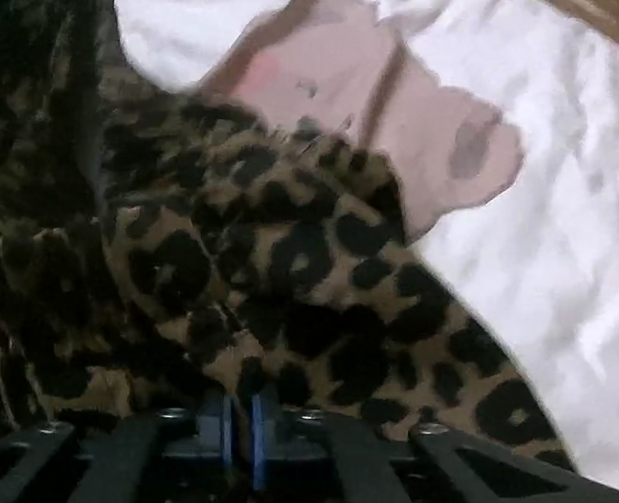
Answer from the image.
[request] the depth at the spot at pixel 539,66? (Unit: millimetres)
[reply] 306 mm
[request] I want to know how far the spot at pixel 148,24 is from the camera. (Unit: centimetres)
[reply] 36.6 cm
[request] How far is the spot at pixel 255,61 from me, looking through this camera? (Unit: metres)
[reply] 0.325 m
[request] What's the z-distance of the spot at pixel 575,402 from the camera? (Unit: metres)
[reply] 0.196 m
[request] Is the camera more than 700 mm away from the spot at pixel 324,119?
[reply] no
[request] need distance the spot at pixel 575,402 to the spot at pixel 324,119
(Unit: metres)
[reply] 0.186 m
